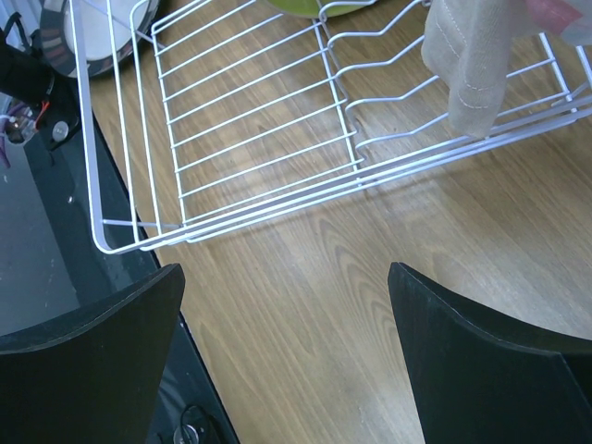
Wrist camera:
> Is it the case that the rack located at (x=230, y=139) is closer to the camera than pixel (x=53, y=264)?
Yes
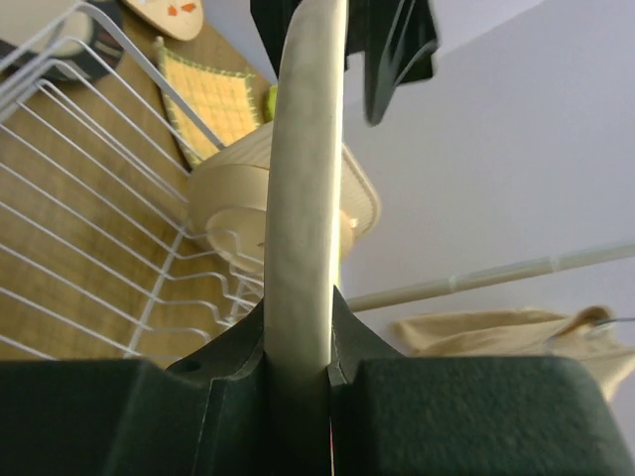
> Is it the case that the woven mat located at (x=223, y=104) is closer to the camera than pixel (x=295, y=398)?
No
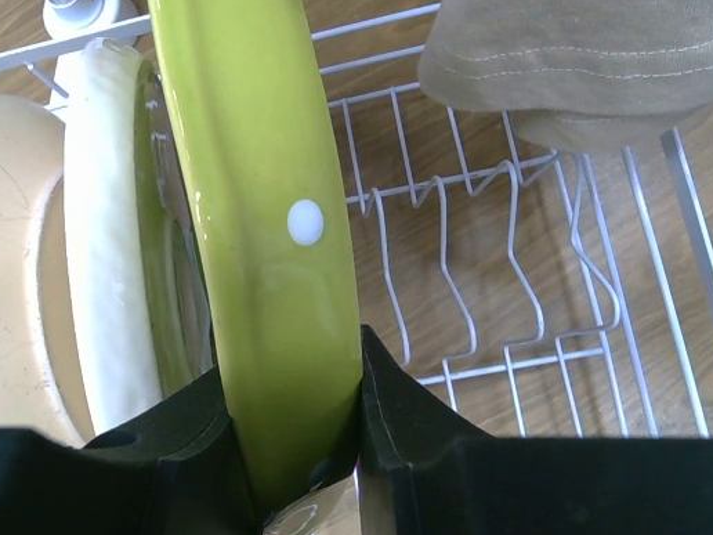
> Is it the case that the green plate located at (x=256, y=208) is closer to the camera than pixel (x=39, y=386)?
Yes
